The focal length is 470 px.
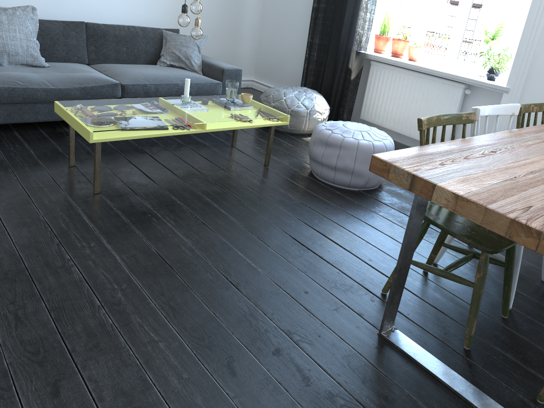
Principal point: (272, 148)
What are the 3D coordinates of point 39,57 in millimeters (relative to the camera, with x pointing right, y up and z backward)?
(-1810, 706, -3643)

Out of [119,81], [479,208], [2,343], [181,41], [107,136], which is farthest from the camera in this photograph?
[181,41]

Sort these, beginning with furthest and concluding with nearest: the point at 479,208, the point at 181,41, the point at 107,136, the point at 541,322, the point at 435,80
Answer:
the point at 181,41
the point at 435,80
the point at 107,136
the point at 541,322
the point at 479,208

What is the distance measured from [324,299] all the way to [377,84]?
2.97m

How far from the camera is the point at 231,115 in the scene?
11289 millimetres

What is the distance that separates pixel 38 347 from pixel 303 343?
912mm

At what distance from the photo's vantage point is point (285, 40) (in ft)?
18.0

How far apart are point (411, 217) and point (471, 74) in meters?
2.85

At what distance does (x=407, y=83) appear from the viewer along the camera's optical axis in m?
4.32

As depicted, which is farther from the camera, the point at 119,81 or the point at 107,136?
the point at 119,81

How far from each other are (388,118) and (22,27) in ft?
10.6

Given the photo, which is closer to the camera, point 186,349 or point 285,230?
point 186,349

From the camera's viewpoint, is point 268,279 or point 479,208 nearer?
point 479,208

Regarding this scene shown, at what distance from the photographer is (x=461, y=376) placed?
167 centimetres

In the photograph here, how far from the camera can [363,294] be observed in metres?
2.09

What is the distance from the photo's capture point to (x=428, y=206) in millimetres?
2001

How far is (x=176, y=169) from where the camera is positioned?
313cm

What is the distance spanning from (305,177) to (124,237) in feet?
4.76

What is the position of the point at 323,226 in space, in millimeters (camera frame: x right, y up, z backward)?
(293, -444, -2650)

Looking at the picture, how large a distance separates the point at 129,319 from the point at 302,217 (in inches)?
48.8

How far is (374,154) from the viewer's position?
1662mm

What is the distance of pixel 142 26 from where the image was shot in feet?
14.7

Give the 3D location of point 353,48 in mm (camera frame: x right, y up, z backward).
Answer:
(795, 977, -4563)
